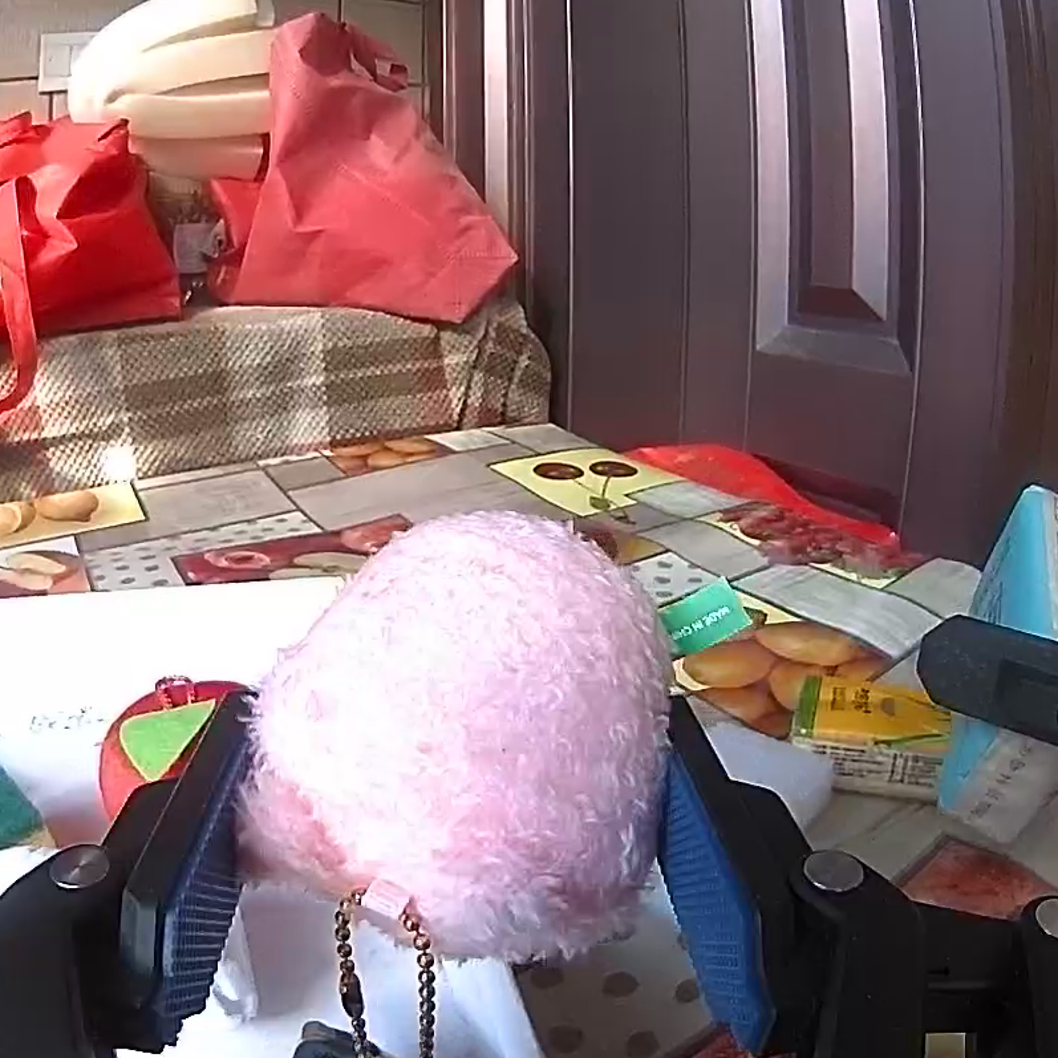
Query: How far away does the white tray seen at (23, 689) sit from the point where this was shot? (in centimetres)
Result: 32.2 cm
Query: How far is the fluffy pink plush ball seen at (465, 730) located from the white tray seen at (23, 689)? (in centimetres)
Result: 30.1 cm
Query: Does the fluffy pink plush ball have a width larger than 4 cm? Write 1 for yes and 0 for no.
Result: 1
